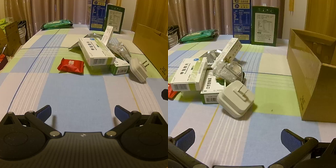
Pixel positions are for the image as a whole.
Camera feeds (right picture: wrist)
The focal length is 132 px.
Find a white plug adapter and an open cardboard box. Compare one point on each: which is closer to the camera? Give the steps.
White plug adapter: at (236, 99), depth ≈ 25.1 cm
Open cardboard box: at (331, 89), depth ≈ 18.9 cm
Compare the depths: 18.9 < 25.1
Closer: open cardboard box
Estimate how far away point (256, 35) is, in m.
0.580
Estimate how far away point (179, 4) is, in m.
1.240
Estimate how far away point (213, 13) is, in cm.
132.8
